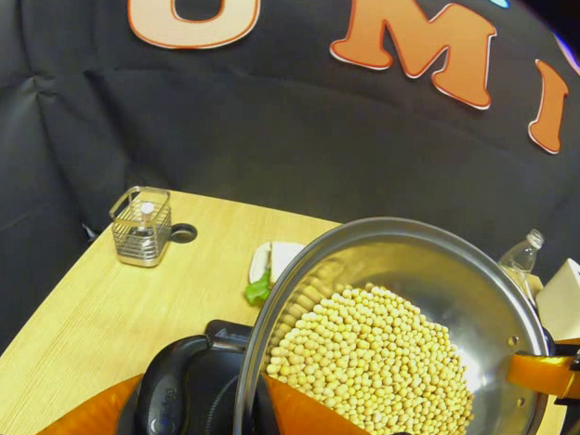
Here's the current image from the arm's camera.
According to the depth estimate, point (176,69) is 667 mm from the camera.
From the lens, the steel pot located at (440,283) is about 243 mm away.
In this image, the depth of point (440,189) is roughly 755 mm.
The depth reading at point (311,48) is 600 mm.
